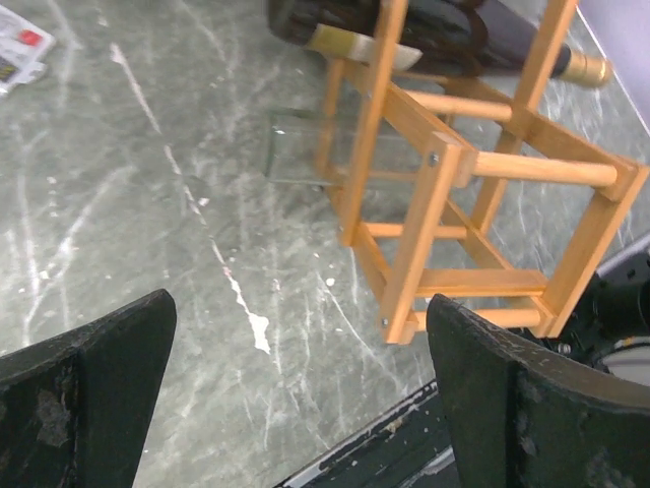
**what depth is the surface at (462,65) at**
Approximately 35.2 centimeters

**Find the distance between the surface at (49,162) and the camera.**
Approximately 37.4 centimeters

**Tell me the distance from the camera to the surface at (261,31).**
Approximately 46.3 centimeters

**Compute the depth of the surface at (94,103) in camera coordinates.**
Approximately 39.6 centimeters

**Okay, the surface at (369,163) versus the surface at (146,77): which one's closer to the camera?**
The surface at (369,163)

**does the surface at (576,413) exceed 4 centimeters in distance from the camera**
Yes

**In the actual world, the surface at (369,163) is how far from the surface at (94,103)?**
Approximately 26.5 centimeters

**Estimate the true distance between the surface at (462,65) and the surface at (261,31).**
Approximately 22.5 centimeters

